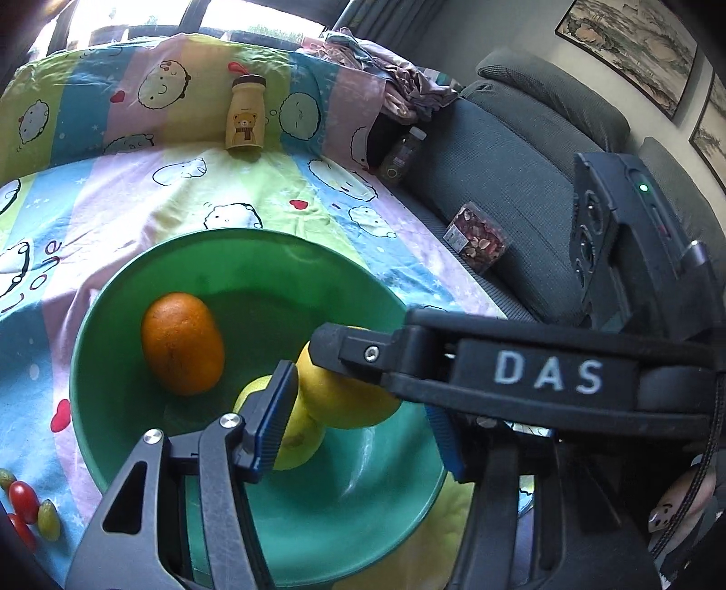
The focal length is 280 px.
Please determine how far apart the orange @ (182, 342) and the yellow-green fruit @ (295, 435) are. ~3.1 inches.
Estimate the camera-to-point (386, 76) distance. ~20.1 inches.
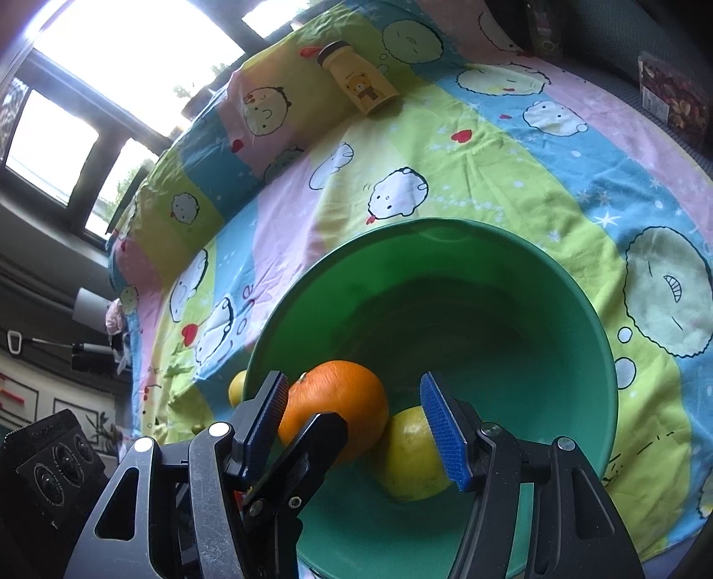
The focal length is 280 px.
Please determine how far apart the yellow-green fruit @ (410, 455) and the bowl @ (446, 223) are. ~4.9 inches.
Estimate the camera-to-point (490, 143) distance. ~9.0 inches.
